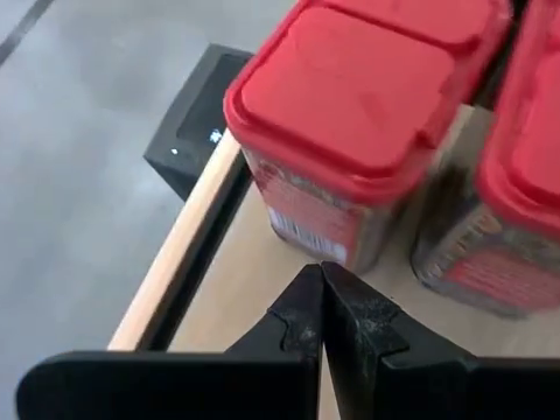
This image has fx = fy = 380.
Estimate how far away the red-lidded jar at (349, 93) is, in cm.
8.8
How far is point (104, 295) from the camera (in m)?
1.077
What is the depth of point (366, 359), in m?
0.063
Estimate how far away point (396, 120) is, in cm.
7.9
